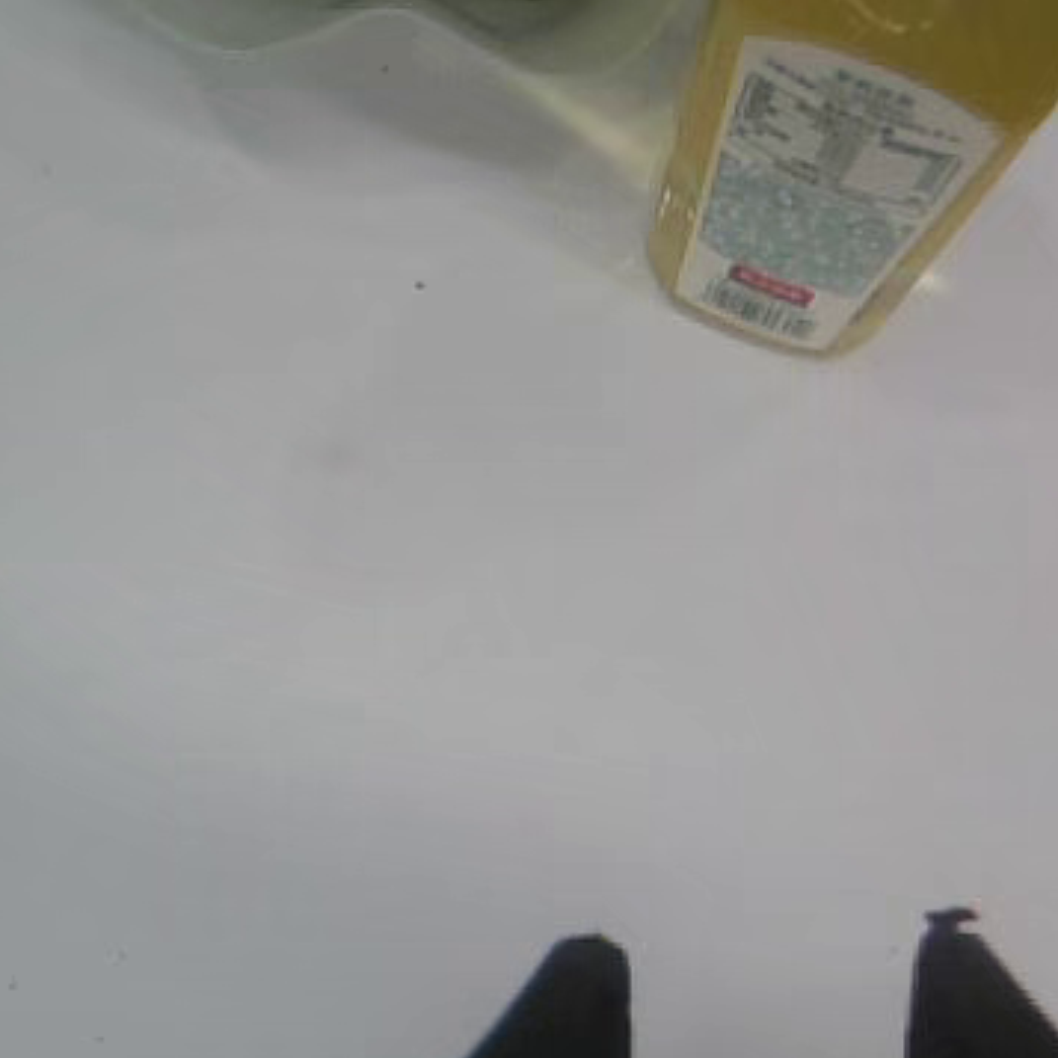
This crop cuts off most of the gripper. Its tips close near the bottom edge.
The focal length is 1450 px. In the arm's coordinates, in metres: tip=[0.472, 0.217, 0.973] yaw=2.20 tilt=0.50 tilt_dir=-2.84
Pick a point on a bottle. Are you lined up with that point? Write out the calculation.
Bottle: at (849, 143)
Spot straight below the gripper: (594, 896)
Error right in the picture ≈ 0.031 m
Error up in the picture ≈ 0.128 m
Picture right, in the arm's axes = (cos(yaw), sin(yaw)) = (cos(2.20), sin(2.20)) = (-0.589, 0.808)
Picture up, in the arm's axes = (-sin(yaw), cos(yaw)) = (-0.808, -0.589)
Move = error right · picture right + error up · picture up = 0.031 · (-0.589, 0.808) + 0.128 · (-0.808, -0.589) = (-0.122, -0.050) m
Goal = tip + move = (0.472, 0.217) + (-0.122, -0.050) = (0.350, 0.167) m
Distance to move = √((-0.122)² + (-0.050)²) = 0.132 m
Lined up (within 0.02 m)? 0.132 ≥ 0.02, so no
